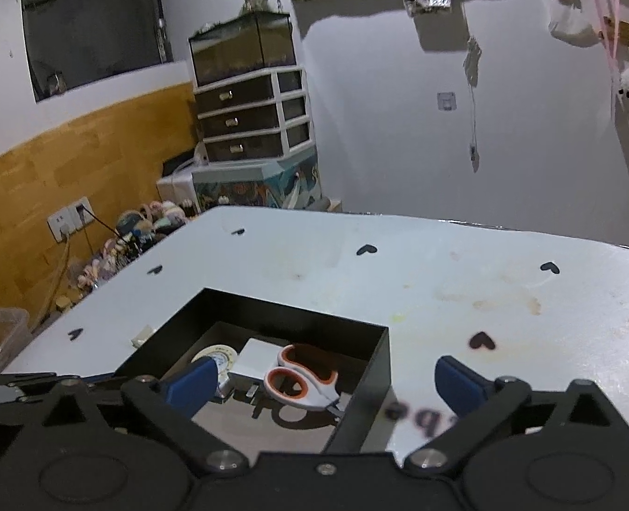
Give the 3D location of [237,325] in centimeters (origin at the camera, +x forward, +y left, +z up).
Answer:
(34.8, 8.0, -7.2)

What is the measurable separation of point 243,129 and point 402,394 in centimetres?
97.2

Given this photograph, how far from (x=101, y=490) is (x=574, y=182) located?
3.709ft

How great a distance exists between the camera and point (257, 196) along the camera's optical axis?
3.424 ft

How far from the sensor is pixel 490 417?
64 millimetres

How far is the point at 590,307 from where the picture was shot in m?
0.297

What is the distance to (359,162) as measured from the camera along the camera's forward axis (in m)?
1.155

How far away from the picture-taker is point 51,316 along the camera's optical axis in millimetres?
880

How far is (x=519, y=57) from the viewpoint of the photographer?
0.720m

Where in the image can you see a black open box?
[369,337]

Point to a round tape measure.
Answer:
(218, 352)

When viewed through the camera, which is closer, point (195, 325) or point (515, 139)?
point (195, 325)

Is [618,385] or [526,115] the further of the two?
[526,115]

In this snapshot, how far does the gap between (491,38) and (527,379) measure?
35.93 inches

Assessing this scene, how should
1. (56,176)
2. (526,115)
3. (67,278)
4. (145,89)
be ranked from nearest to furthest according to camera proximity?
(526,115) → (56,176) → (67,278) → (145,89)

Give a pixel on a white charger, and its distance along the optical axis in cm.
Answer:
(257, 357), 30.2 cm

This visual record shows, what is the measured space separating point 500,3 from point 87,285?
1.465 metres

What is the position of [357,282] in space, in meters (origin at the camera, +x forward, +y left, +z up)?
(0.426, -0.053, -0.033)

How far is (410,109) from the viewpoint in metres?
0.976

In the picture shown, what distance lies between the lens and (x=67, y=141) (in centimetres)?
89.3
